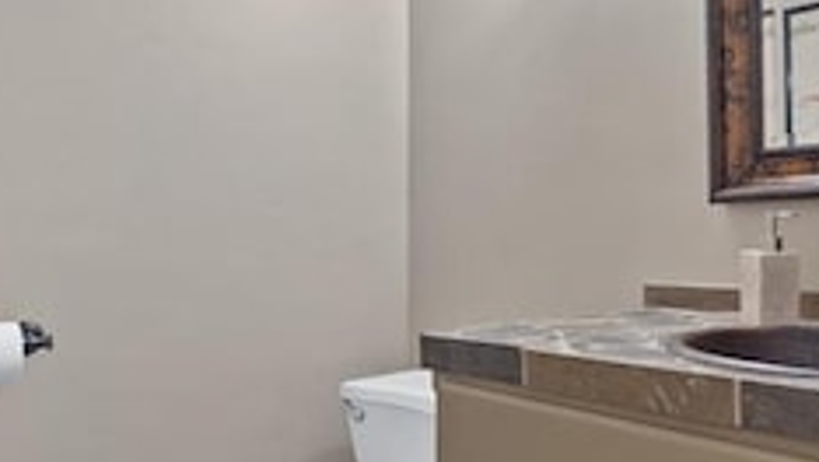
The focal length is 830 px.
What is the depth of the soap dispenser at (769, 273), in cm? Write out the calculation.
Edge pixels: (768, 210), (774, 324)
Actual size ≈ 18.0 cm
Size in the image = √((774 - 768)² + (324 - 210)²) = 114 px
Depth = focal length · actual size / size in the image = 830 · 18.0 / 114 = 131.1 cm
